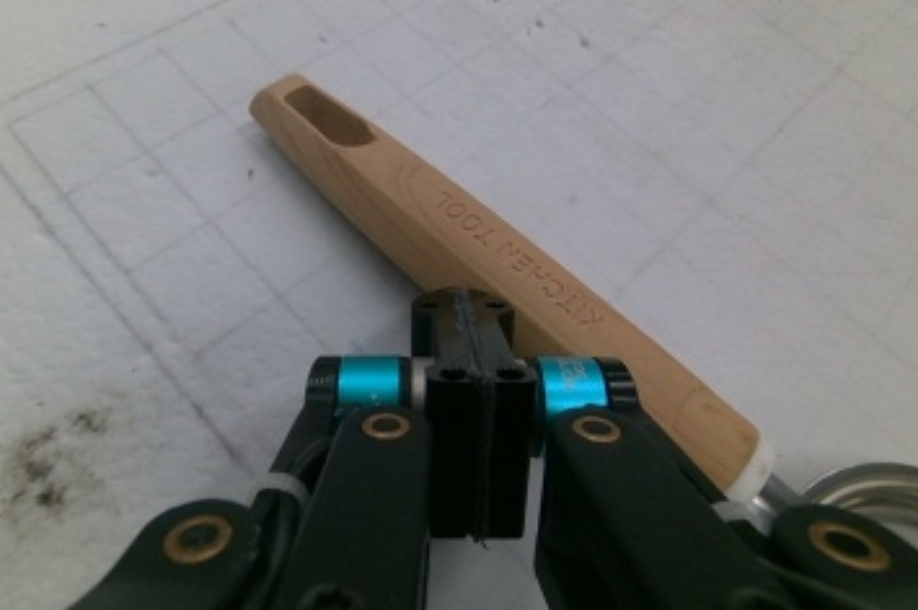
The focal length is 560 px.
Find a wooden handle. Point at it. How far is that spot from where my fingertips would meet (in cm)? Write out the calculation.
Where the fingertips would meet: at (451, 347), depth: about 11.4 cm
Wooden handle: at (438, 233), depth: about 9.6 cm
Ahead = object depth - fingertip depth = 9.6 - 11.4 = -1.8 cm
Right of the fingertips: about -0.4 cm
Down from the fingertips: about -2.0 cm
Distance = sqrt(ahead^2 + right^2 + down^2) = sqrt((-1.8)^2 + (-0.4)^2 + (-2.0)^2) = 2.7 cm
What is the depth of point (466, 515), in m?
0.078
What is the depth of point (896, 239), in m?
0.146
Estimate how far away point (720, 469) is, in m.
0.084
